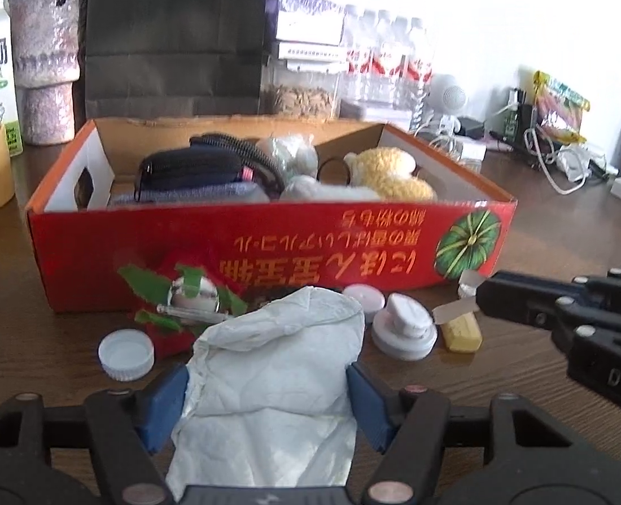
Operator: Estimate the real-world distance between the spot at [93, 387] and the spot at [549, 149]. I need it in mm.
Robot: 891 mm
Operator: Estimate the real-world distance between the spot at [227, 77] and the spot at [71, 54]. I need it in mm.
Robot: 231 mm
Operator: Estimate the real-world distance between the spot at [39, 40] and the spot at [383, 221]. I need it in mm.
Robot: 522 mm
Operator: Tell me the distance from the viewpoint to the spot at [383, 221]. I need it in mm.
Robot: 258 mm
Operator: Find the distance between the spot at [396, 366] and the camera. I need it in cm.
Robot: 23.1 cm
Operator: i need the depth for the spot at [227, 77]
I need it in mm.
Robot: 554 mm
